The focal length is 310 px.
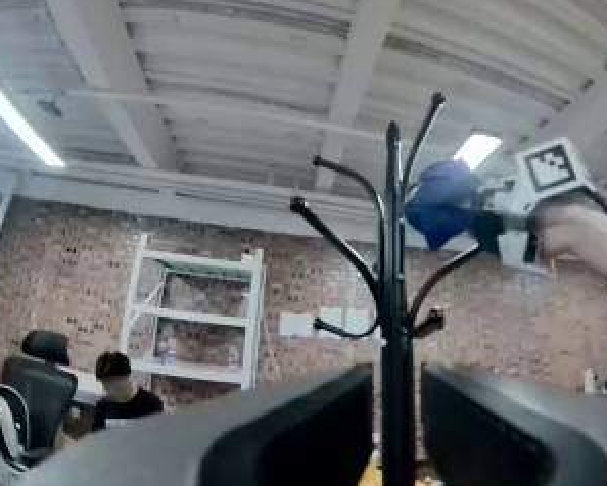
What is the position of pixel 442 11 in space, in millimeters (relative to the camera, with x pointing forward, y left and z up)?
(1129, -612, 1114)

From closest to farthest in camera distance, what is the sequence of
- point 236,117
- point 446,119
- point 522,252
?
1. point 522,252
2. point 446,119
3. point 236,117

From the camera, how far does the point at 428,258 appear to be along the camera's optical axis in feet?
9.397

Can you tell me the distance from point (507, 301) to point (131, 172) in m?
3.738

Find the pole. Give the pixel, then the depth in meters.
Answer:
[393,309], 0.400 meters

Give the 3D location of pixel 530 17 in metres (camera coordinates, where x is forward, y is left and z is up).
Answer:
(0.990, -1.040, 1.100)

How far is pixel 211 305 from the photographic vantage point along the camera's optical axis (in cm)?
264.8

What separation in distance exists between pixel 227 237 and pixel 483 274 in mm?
2551

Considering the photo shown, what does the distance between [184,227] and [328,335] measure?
1595 mm

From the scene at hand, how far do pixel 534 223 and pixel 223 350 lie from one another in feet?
8.564

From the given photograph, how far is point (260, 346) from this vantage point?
8.388 ft

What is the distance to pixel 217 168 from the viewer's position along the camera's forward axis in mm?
2963

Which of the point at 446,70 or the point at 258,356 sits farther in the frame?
the point at 258,356

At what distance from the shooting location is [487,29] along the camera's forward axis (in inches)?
44.98

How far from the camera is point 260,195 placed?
2622 millimetres

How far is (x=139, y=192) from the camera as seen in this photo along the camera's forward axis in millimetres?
2891

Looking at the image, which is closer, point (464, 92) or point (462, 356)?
point (464, 92)

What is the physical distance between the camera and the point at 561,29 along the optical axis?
3.222ft
